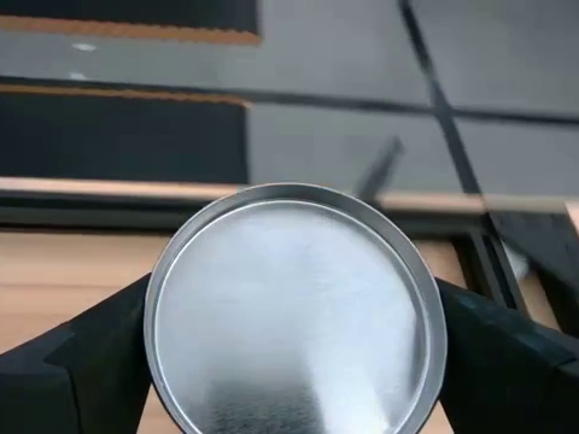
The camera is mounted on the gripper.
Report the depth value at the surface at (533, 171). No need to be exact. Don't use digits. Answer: one hundred fifty-nine centimetres
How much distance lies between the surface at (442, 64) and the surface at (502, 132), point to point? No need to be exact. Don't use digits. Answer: forty-one centimetres
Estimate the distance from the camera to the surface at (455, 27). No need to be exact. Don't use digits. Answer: two hundred three centimetres
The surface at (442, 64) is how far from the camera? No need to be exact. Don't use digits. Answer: one hundred eighty-three centimetres
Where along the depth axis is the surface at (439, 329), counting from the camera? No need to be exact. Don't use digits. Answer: nine centimetres
